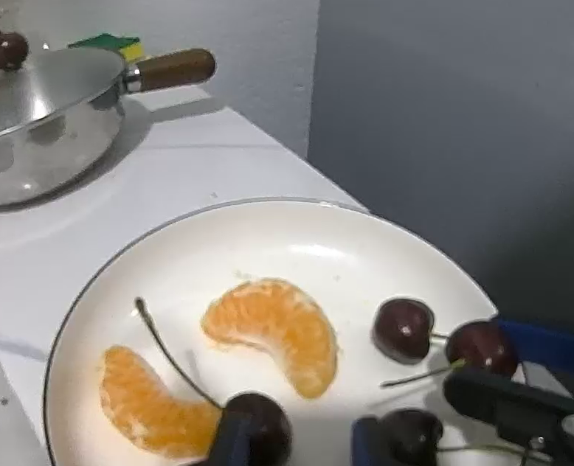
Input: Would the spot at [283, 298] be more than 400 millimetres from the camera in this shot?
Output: no
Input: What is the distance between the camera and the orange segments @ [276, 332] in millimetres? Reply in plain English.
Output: The orange segments @ [276, 332] lie at roughly 174 millimetres from the camera.
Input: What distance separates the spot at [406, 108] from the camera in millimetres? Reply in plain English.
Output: The depth at the spot at [406, 108] is 424 millimetres.
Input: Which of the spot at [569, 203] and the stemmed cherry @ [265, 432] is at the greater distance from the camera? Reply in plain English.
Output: Of the pair the spot at [569, 203] and the stemmed cherry @ [265, 432], the one farther out is the spot at [569, 203].
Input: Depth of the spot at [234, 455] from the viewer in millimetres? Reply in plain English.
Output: In camera coordinates, the spot at [234, 455] has a depth of 94 millimetres.
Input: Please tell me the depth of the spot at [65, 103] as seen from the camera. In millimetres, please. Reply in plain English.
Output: The spot at [65, 103] appears at a camera distance of 318 millimetres.
